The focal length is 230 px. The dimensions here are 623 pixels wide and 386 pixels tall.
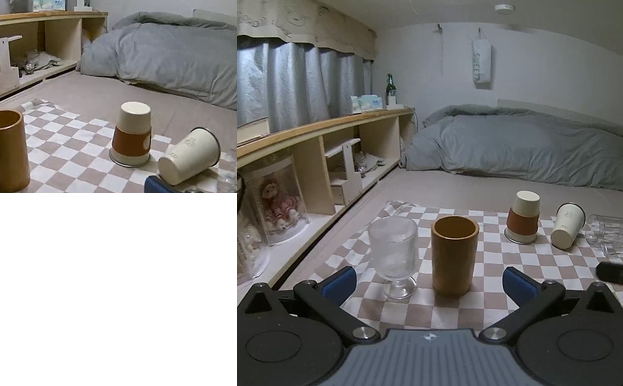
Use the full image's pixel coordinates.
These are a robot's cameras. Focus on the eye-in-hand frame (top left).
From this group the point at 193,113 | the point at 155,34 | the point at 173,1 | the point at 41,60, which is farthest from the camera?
the point at 173,1

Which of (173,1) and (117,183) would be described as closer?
(117,183)

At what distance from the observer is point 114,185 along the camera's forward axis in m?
0.364

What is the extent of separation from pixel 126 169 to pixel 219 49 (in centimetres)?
90.0

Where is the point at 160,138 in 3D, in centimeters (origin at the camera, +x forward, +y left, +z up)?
(52.2, -9.8, -9.3)

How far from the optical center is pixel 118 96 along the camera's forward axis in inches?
36.99

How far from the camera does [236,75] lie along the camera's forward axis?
0.964 meters

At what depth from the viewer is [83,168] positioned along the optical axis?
398 mm

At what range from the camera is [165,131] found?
717 millimetres

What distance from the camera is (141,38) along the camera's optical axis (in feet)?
3.732

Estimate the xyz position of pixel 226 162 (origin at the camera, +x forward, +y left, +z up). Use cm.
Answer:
(43.8, -23.7, -13.1)

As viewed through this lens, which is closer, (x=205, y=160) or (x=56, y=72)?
(x=205, y=160)

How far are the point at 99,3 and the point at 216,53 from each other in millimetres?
842

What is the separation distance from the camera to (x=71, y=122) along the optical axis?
0.558m

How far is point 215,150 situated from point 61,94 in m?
0.636

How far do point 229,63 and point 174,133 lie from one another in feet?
1.750

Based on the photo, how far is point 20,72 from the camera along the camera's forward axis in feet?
3.073
